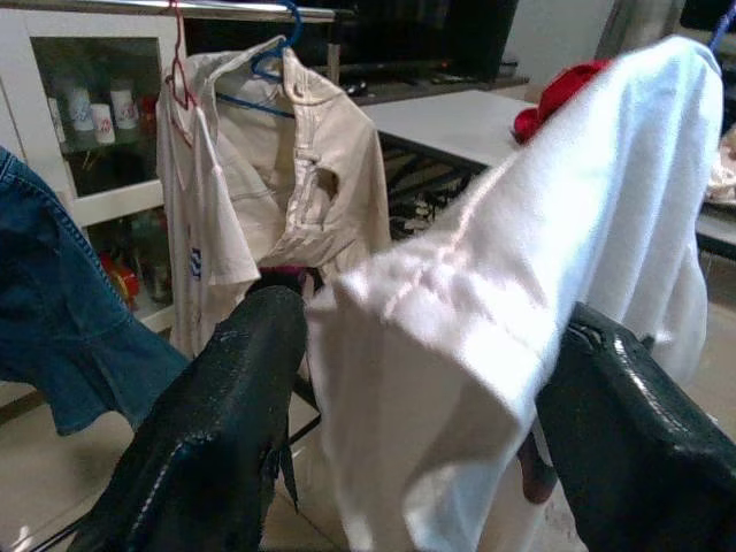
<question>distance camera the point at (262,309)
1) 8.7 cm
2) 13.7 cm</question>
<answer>1)</answer>
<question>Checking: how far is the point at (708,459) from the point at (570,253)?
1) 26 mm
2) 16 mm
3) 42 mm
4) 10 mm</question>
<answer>3)</answer>
